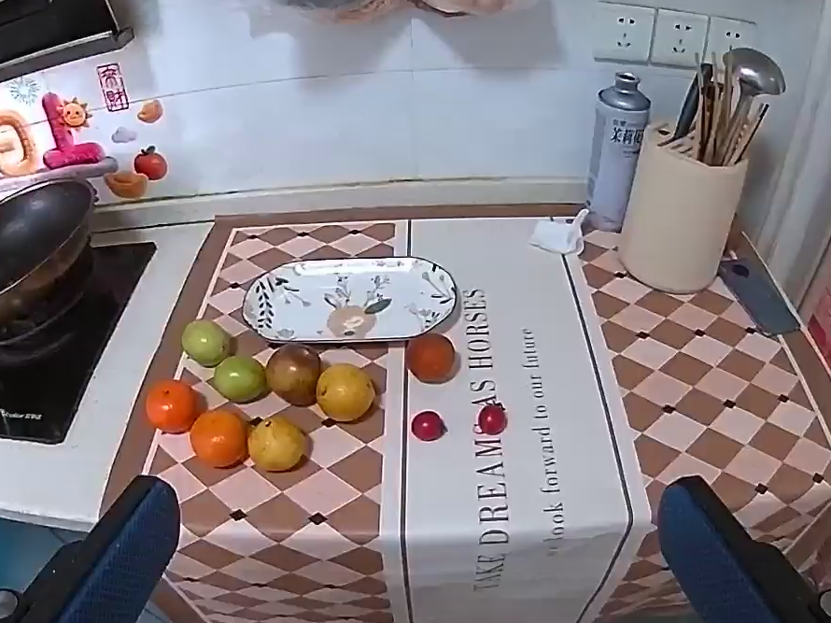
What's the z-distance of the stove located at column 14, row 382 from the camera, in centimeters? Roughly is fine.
66 centimeters
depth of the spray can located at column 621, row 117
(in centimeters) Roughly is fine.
73 centimeters
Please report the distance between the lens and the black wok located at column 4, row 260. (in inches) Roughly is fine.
29 inches
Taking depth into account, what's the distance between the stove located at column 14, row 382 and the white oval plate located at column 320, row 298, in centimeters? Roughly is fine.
46 centimeters
